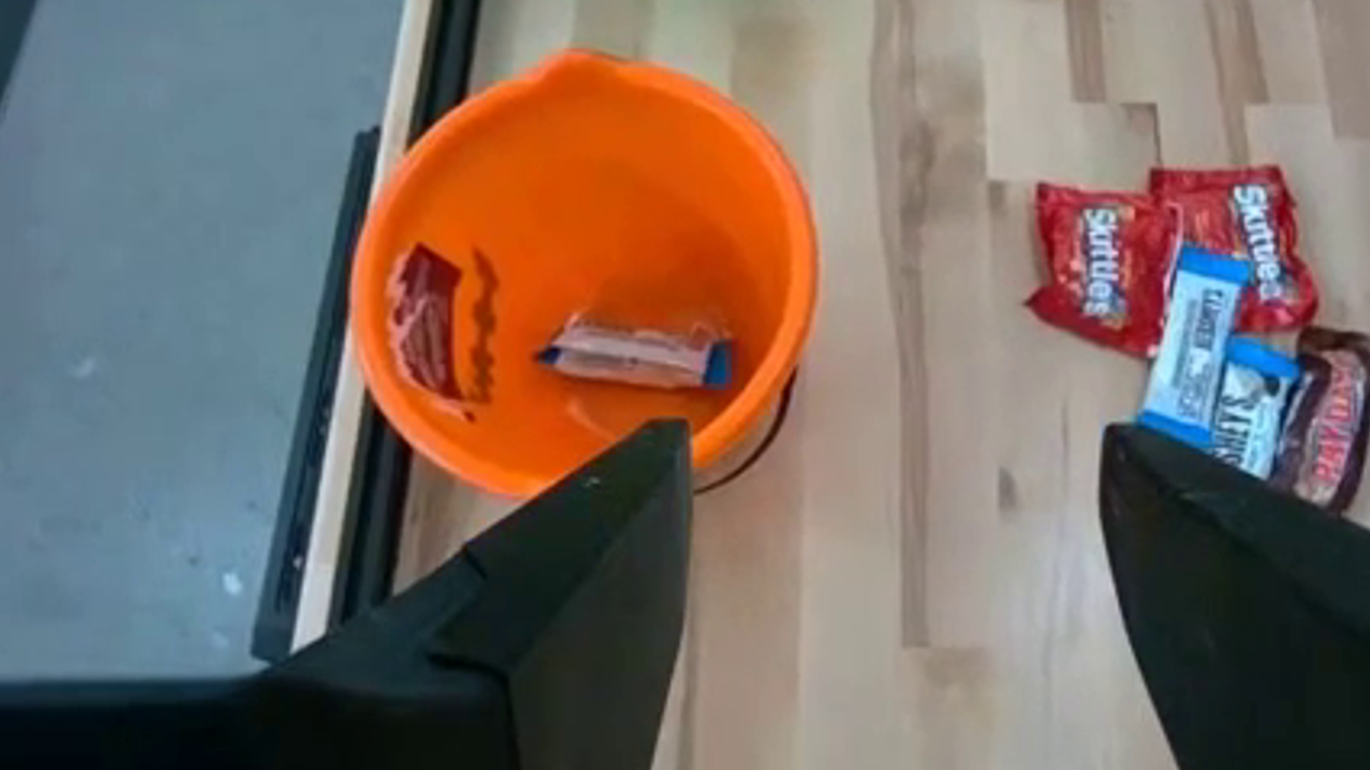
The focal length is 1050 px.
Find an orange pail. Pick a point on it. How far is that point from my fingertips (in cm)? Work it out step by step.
Where the fingertips would meet: at (902, 467), depth ≈ 11.0 cm
Orange pail: at (588, 275), depth ≈ 49.2 cm
Ahead = object depth - fingertip depth = 49.2 - 11.0 = 38.2 cm
Right of the fingertips ≈ -11.2 cm
Down from the fingertips ≈ -2.3 cm
Straight-line distance = sqrt(ahead^2 + right^2 + down^2) = sqrt(38.2^2 + (-11.2)^2 + (-2.3)^2) = 39.9 cm
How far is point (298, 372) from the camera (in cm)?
140.6
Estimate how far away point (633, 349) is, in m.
0.476
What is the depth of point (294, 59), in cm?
157.0
